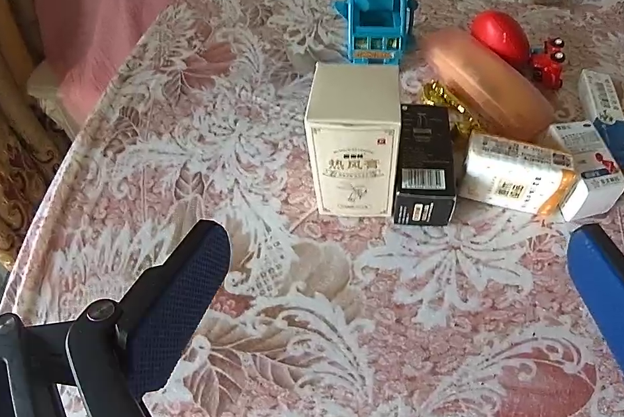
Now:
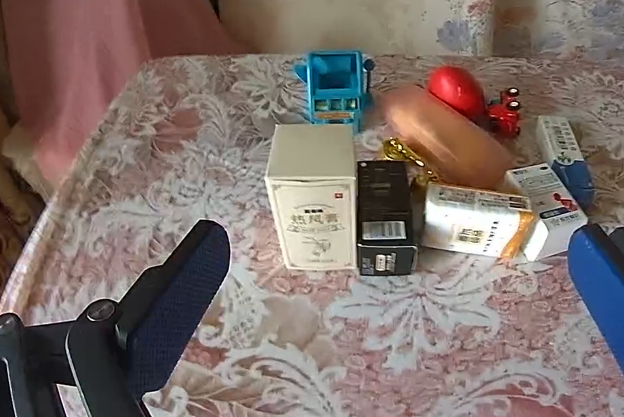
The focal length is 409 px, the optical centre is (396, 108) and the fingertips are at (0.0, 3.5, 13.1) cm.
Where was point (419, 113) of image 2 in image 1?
[461, 57]
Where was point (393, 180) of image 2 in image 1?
[434, 126]
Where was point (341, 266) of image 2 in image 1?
[376, 213]
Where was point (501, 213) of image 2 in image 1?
[544, 169]
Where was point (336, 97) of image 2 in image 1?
[377, 36]
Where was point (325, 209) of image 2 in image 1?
[366, 155]
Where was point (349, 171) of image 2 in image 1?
[394, 116]
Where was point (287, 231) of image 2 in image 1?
[323, 176]
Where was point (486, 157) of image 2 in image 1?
[529, 109]
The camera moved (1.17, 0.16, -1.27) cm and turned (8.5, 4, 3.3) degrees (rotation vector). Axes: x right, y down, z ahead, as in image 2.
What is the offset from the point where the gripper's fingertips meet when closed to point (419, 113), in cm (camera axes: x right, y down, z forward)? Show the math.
In image 1: (461, 57)
Lens distortion: too large to triangulate
Depth by eye ≈ 38.5 cm
Right of the camera = (x − centre x) × depth / focal length = (419 − 396) × 38.5 / 409 = 2.2 cm
Down from the camera = (y − centre y) × depth / focal length = (113 − 108) × 38.5 / 409 = 0.5 cm
From the fingertips = (right, down, depth) − fingertips = (2.2, 0.5, 38.5) − (0.0, 3.5, 13.1) = (2.2, -3.0, 25.4) cm
Would closing now pinch that exact spot? no
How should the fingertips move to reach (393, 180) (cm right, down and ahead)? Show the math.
In image 1: (434, 126)
Lens distortion: too large to triangulate
Depth by eye ≈ 30.2 cm
Right of the camera = (x − centre x) × depth / focal length = (393 − 396) × 30.2 / 409 = -0.2 cm
Down from the camera = (y − centre y) × depth / focal length = (180 − 108) × 30.2 / 409 = 5.3 cm
From the fingertips = (right, down, depth) − fingertips = (-0.2, 5.3, 30.2) − (0.0, 3.5, 13.1) = (-0.2, 1.8, 17.1) cm
Would closing now pinch that exact spot? no
